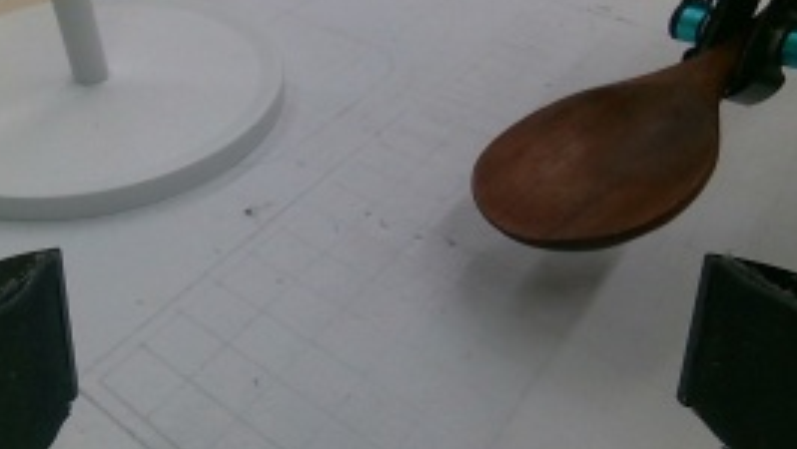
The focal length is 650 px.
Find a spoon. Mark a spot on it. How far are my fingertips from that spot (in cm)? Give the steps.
Where the fingertips would meet: pixel (367, 285), depth ≈ 11.4 cm
Spoon: pixel (597, 160), depth ≈ 23.0 cm
Forward = object depth − fingertip depth = 23.0 − 11.4 = 11.6 cm
Right of the fingertips ≈ 9.2 cm
Down from the fingertips ≈ -3.7 cm
Total distance = √(forward² + right² + down²) = √(11.6² + 9.2² + (-3.7)²) = 15.3 cm
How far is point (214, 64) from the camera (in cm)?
36.4
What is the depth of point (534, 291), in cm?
25.6
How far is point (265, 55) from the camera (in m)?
0.373
